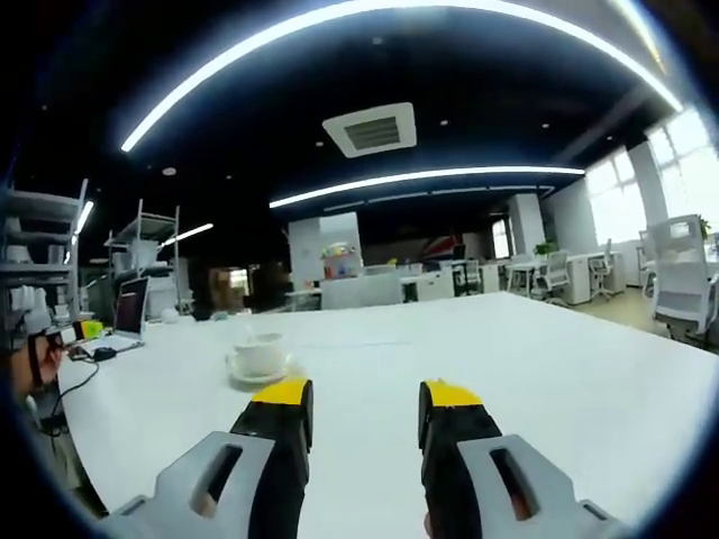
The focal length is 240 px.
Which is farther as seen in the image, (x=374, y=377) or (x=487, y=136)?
(x=487, y=136)

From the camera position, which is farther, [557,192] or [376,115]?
[557,192]

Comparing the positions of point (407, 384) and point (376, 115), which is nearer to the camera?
point (407, 384)

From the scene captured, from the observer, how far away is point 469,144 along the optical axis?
2879 mm

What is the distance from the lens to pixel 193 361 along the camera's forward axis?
1.478ft

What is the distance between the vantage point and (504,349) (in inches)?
14.35

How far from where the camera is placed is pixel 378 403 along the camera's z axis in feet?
0.903

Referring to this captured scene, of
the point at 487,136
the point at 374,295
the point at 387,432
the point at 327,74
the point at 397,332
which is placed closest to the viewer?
the point at 387,432

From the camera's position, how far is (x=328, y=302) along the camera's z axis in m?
1.305

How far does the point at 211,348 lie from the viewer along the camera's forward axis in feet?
1.861

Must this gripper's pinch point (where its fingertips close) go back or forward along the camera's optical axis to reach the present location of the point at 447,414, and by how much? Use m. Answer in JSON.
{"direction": "back", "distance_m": 0.052}

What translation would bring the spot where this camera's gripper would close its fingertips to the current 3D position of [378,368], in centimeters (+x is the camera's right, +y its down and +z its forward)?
(1.1, 11.6, 26.5)

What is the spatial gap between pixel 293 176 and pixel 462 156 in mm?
2731

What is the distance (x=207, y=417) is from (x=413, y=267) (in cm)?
512.3

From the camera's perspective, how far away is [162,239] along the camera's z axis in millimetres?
2425

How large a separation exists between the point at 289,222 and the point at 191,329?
200.85 inches

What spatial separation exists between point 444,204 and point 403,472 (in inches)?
223.71

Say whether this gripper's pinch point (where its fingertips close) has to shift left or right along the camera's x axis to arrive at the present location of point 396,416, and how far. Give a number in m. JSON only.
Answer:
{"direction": "right", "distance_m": 0.025}

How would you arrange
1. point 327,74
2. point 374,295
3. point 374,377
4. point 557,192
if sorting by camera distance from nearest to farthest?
point 374,377
point 374,295
point 327,74
point 557,192

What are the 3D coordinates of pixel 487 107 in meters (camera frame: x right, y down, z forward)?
(1.417, -1.915, 2.004)

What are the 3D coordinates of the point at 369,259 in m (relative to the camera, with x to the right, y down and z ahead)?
(0.085, -0.255, 5.233)

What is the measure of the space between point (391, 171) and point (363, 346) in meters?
3.717

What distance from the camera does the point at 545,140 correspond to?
250.2 centimetres

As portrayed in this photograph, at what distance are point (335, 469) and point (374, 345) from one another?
0.382 meters

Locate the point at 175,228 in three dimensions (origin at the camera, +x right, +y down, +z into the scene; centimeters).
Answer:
(-227.0, -51.6, 214.9)

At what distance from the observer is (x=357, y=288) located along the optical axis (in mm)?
1296

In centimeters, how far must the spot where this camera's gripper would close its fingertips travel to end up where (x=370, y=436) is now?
14.1
